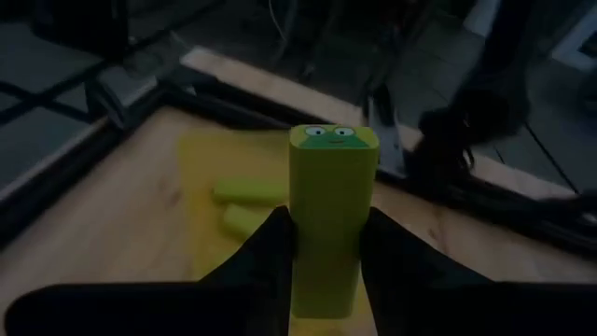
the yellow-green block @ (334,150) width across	0.9in
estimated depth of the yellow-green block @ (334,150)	3.2in
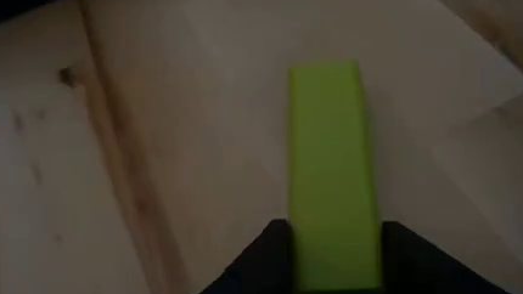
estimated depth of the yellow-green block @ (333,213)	3.9in
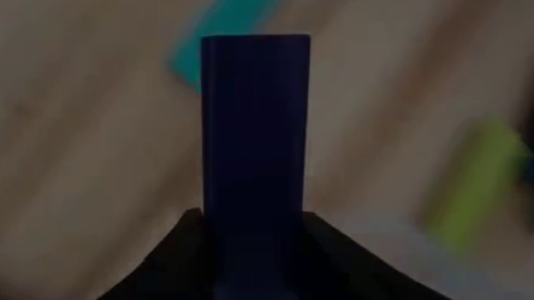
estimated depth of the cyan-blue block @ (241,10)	8.1in
